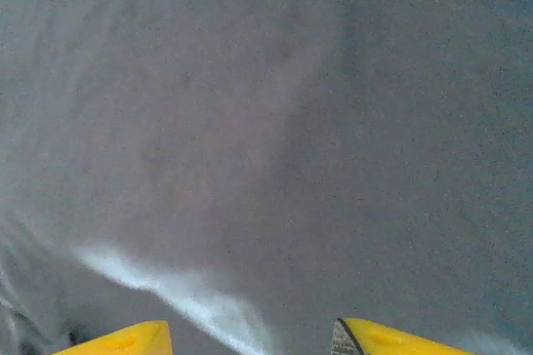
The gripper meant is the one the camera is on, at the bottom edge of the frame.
The fingertips would come level with the grey cloth at 246,144 after a forward move of 109 mm.
For the arm to point straight at the grey cloth at 246,144, its up/down shift in the gripper's own frame is 9 mm up.
